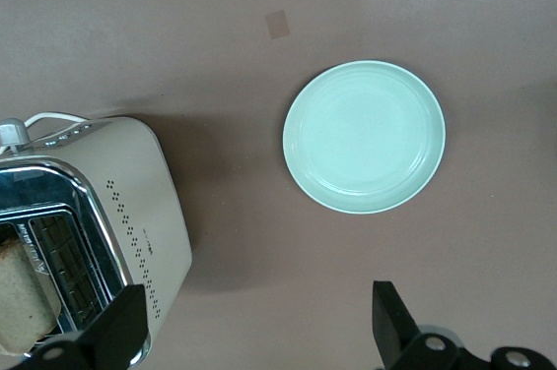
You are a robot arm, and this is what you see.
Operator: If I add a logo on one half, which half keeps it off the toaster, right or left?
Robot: right
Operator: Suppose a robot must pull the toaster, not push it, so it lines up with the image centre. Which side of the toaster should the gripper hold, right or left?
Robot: right
